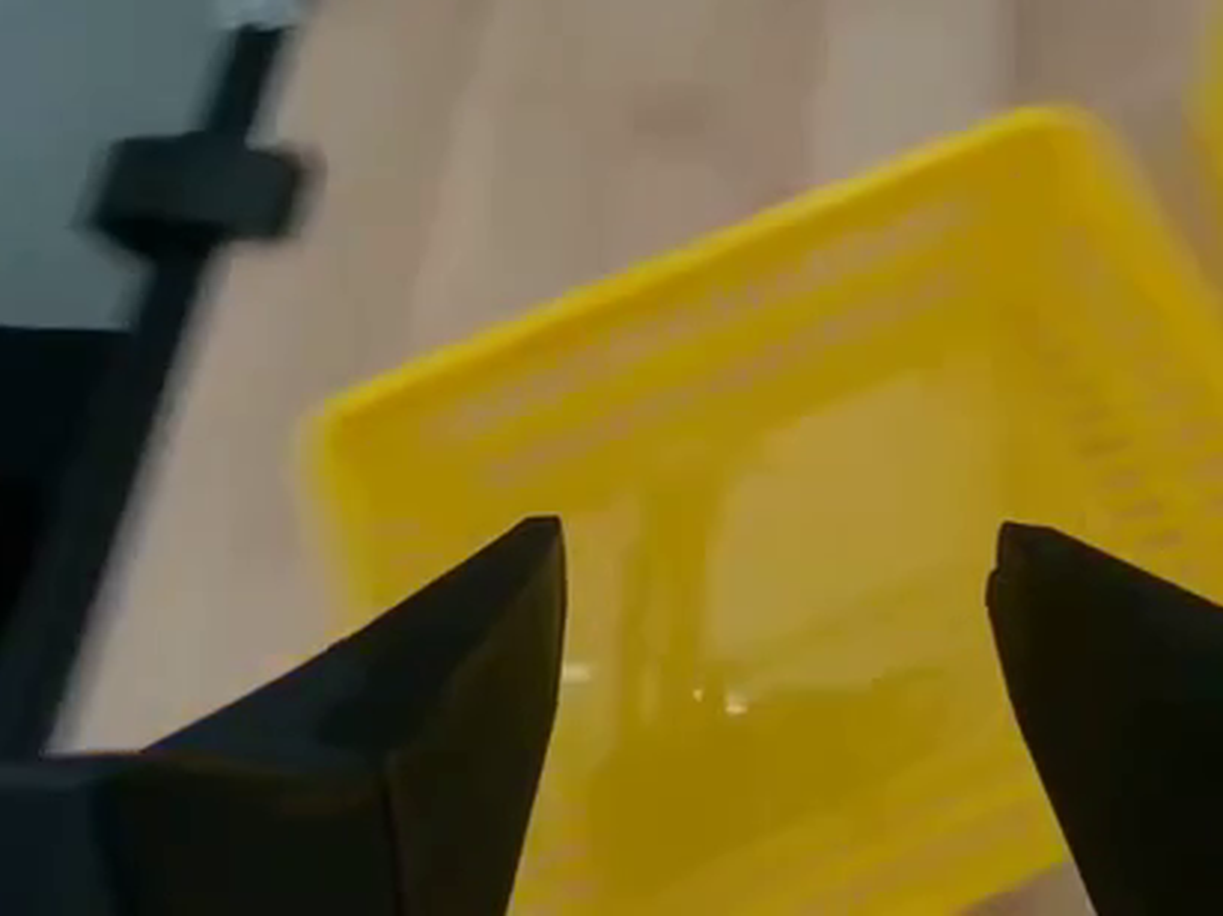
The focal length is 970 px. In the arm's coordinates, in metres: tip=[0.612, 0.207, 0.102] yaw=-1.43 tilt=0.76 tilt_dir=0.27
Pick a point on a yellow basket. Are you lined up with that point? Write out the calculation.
Yellow basket: at (828, 530)
Going straight down, the gripper lands at: (813, 659)
Gap right in the image ≈ 0.005 m
Gap up in the image ≈ 0.027 m
Image right, in the arm's axes = (cos(yaw), sin(yaw)) = (cos(-1.43), sin(-1.43)) = (0.140, -0.990)
Image up, in the arm's axes = (-sin(yaw), cos(yaw)) = (0.990, 0.140)
Move = gap right × image right + gap up × image up = 0.005 × (0.140, -0.990) + 0.027 × (0.990, 0.140) = (0.027, -0.001) m
Goal = tip + move = (0.612, 0.207) + (0.027, -0.001) = (0.639, 0.206) m
Distance to move = √(0.027² + (-0.001)²) = 0.027 m
Lined up (within 0.02 m)? 0.027 ≥ 0.02, so no
